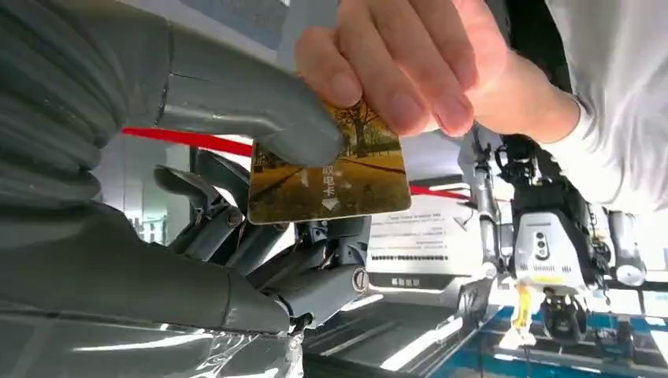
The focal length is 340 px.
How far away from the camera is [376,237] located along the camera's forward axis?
8.195m

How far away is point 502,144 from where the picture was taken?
1.908 meters

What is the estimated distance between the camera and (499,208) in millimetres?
1898

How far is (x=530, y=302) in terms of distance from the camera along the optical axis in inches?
65.33
